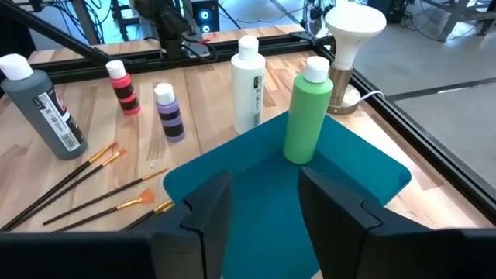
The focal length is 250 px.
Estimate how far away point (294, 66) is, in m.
0.617
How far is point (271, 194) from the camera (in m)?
0.361
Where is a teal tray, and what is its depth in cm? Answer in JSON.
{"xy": [269, 253], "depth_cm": 30.3}
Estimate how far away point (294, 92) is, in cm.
32.2
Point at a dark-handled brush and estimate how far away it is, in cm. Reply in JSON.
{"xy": [149, 177], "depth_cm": 37.8}
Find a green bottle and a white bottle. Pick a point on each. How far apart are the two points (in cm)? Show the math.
Green bottle: pixel (312, 86), depth ≈ 30.8 cm
White bottle: pixel (246, 61), depth ≈ 35.2 cm
Gap across the image ≈ 9.1 cm
Depth gap = 35.2 - 30.8 = 4.4 cm
Straight-line distance = √(gap across the image² + depth gap²) = √(9.1² + 4.4²) = 10.1 cm
